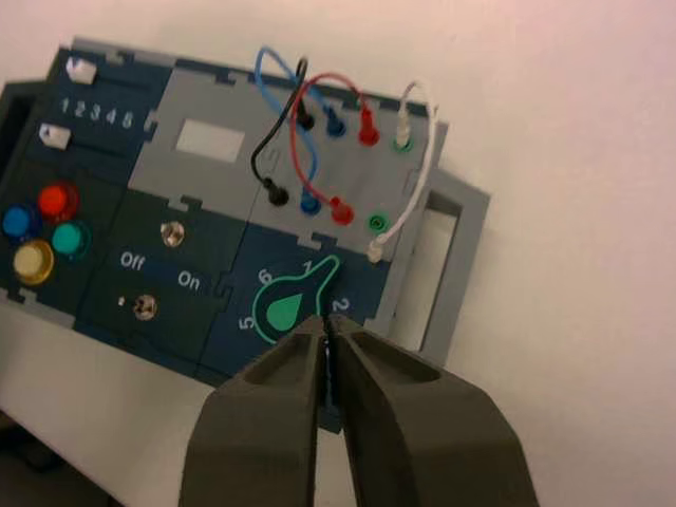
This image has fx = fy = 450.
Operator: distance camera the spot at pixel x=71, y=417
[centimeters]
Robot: Approx. 37.7 centimeters
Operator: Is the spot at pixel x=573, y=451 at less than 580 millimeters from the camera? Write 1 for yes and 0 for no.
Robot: 1
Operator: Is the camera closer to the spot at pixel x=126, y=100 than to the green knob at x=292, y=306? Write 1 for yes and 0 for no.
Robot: 0
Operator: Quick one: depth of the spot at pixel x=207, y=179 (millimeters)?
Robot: Approx. 311 millimeters
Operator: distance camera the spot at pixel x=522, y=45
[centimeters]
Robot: Approx. 39.8 centimeters
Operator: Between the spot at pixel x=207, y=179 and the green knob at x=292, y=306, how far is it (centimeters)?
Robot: Approx. 11.6 centimeters
